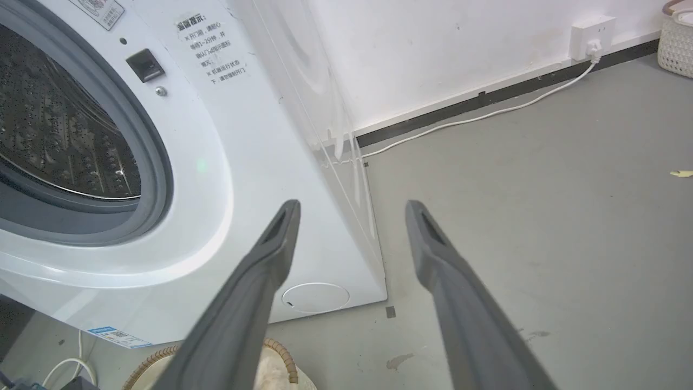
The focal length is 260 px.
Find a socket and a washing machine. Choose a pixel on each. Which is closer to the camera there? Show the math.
Socket: pixel (593, 28), depth ≈ 63.9 cm
Washing machine: pixel (176, 126), depth ≈ 25.4 cm
Comparison: 25.4 < 63.9
Closer to the camera: washing machine
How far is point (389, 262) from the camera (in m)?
0.55
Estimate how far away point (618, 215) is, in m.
0.46
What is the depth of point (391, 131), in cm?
83.7
